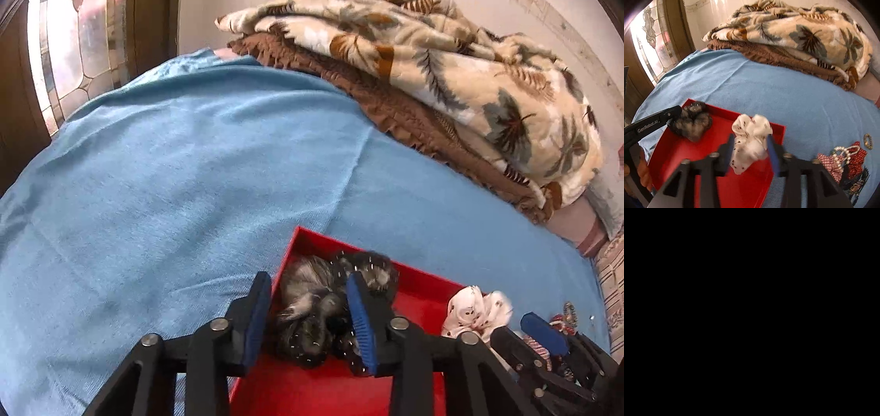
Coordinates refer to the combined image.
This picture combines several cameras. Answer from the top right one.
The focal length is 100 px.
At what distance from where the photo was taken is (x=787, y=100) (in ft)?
0.799

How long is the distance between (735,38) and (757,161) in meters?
0.446

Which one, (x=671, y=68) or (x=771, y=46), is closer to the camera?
(x=771, y=46)

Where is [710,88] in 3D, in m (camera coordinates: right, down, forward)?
(-0.127, -0.071, 0.289)

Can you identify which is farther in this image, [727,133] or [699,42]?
[699,42]

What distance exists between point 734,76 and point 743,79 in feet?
0.135

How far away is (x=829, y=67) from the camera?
258 mm

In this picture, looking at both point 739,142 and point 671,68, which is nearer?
point 739,142

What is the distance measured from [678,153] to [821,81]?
50.0 cm

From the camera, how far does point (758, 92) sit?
0.864 feet

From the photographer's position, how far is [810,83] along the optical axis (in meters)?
0.285

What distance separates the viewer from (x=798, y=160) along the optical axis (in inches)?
2.80

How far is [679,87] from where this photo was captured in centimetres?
30.6

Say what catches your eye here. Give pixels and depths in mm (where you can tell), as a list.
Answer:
- red checked scrunchie (830, 164)
- red tray (781, 133)
- gold bracelet (868, 141)
- white spotted scrunchie (750, 141): 122 mm
- blue bedspread (768, 89): 270 mm
- dark fuzzy scrunchie (694, 126): 162 mm

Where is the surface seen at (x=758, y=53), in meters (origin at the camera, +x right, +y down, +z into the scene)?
(0.036, -0.248, 0.373)

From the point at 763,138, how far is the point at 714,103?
17.5 cm

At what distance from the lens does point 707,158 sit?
0.072 meters

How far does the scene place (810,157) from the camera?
151 mm
